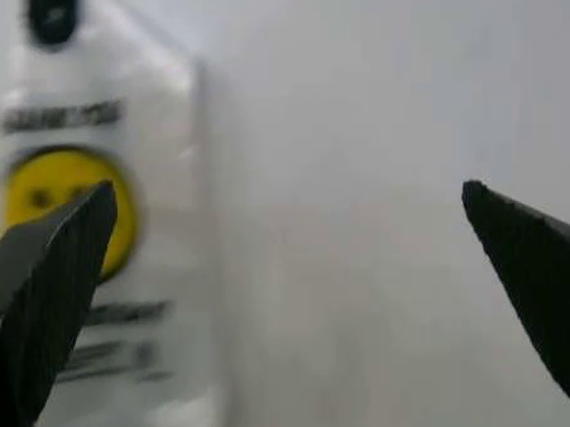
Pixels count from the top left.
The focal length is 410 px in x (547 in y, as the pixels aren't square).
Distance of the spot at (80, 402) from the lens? About 41.9 cm
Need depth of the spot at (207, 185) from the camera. About 40.2 cm
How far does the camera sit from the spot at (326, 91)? About 37.3 cm
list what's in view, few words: smiley-face plastic bag, pale surface, two dark gripper fingers
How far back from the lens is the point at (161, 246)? About 41.0 cm
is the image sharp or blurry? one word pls Blurry
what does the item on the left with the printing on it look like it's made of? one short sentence It looks like thin, whitish plastic.
